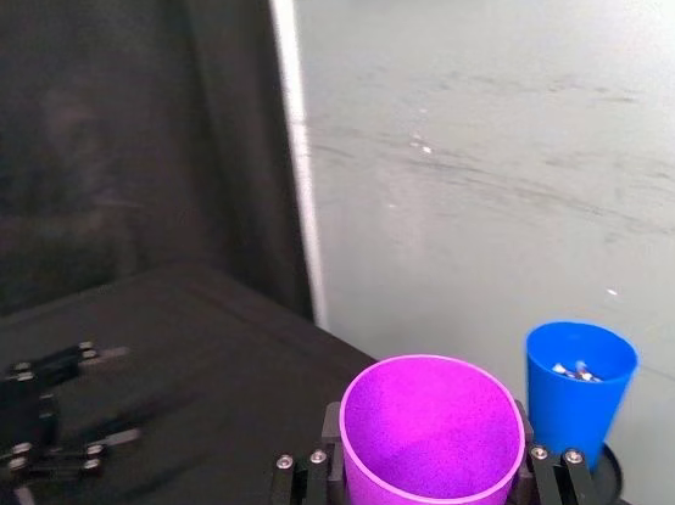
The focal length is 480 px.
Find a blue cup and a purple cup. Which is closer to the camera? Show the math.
Blue cup: pixel (578, 386), depth ≈ 26.1 cm
Purple cup: pixel (434, 442), depth ≈ 16.9 cm
Comparison: 16.9 < 26.1
Closer to the camera: purple cup
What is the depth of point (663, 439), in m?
0.631
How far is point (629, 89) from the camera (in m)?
0.519
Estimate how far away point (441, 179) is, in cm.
75.3
